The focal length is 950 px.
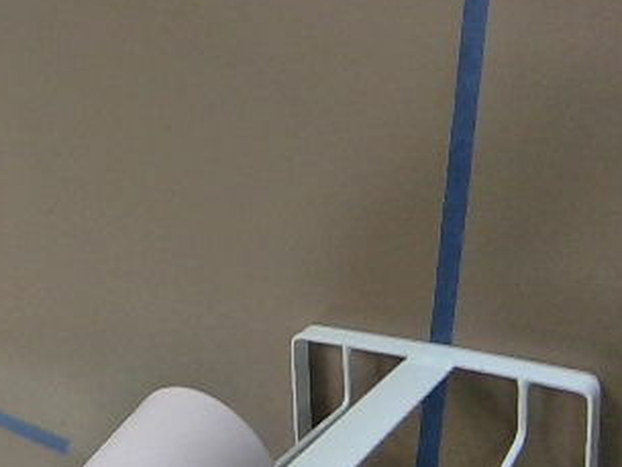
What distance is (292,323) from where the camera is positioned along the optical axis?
17.78 inches

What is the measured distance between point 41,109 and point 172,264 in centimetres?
11.0

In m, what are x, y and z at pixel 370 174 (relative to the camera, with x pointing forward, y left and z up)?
(0.415, -0.026, 0.026)

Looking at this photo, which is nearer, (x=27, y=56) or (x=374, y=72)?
(x=374, y=72)

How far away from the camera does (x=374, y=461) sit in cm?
44.9

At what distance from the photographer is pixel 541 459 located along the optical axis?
0.411m

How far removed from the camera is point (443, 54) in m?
0.386

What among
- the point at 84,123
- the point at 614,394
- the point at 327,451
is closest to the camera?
the point at 327,451

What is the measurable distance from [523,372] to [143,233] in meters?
0.198

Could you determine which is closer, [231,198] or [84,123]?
[231,198]

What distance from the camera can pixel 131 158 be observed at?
0.473 m

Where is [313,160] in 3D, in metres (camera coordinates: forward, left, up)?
(0.425, -0.001, 0.033)

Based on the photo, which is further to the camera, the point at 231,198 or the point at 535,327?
the point at 231,198

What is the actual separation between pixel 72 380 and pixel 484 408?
233 mm

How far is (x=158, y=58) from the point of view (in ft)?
1.477

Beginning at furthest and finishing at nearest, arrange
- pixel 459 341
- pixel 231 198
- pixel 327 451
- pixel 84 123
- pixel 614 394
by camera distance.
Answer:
1. pixel 84 123
2. pixel 231 198
3. pixel 459 341
4. pixel 614 394
5. pixel 327 451

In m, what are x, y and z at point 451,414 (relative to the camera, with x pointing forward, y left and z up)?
(0.425, -0.060, -0.078)

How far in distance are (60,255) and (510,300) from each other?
0.245 meters

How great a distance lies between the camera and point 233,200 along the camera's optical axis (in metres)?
0.451

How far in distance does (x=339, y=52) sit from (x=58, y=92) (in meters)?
0.164

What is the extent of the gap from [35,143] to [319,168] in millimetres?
170

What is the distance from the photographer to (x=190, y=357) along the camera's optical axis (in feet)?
1.594

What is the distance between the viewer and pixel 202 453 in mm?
354
